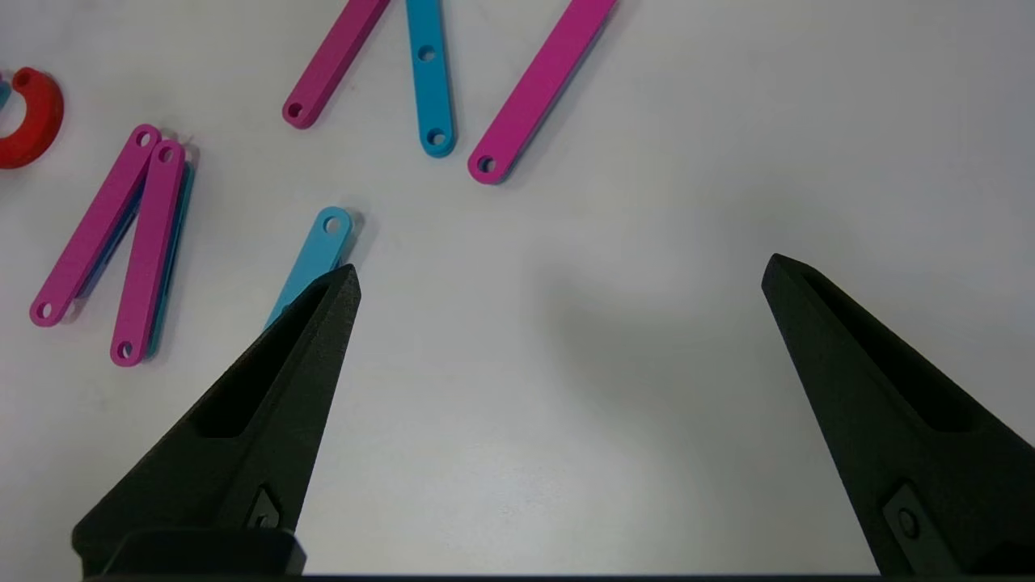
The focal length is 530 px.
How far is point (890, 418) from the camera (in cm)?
8.1
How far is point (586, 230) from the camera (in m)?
0.261
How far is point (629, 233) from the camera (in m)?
0.257
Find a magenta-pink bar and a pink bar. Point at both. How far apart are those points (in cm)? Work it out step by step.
Magenta-pink bar: at (569, 41), depth: about 26.6 cm
Pink bar: at (81, 255), depth: about 29.7 cm
Gap across the image: about 29.5 cm
Depth gap = 29.7 - 26.6 = 3.1 cm
Distance = sqrt(gap across the image^2 + depth gap^2) = sqrt(29.5^2 + 3.1^2) = 29.7 cm
